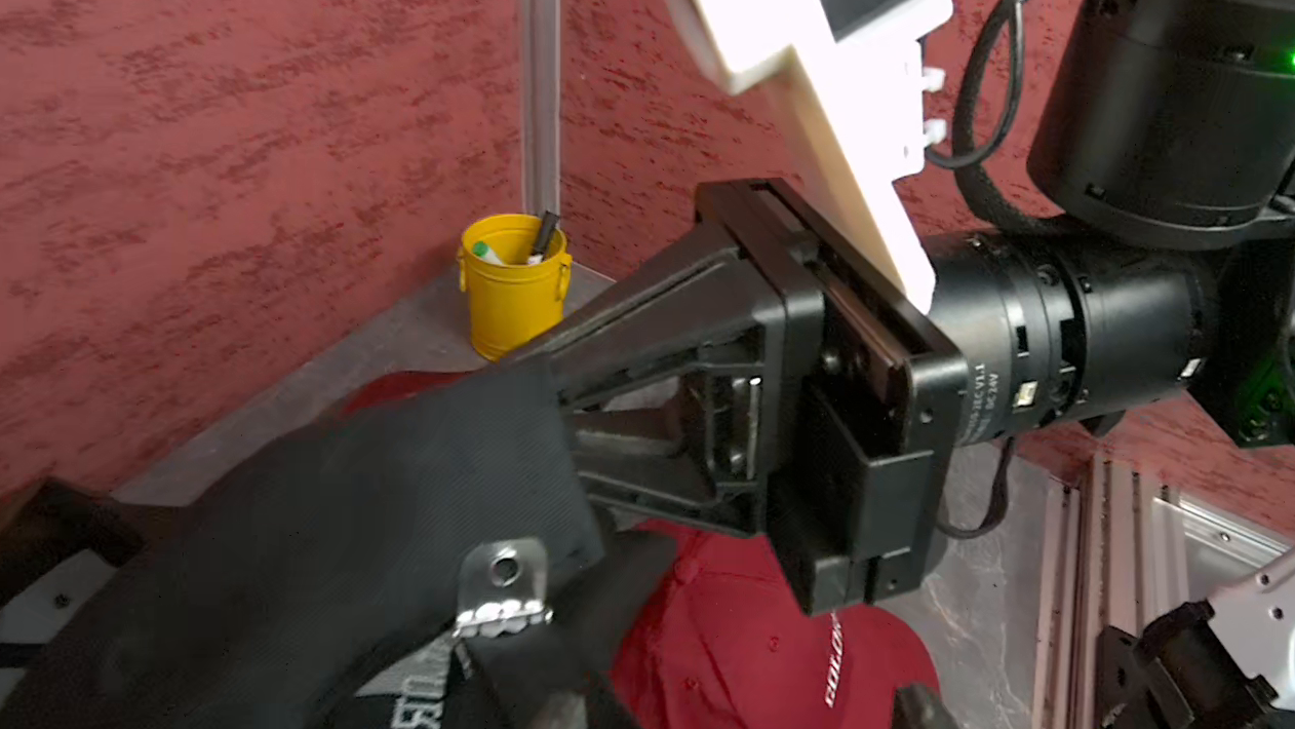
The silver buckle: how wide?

18 mm

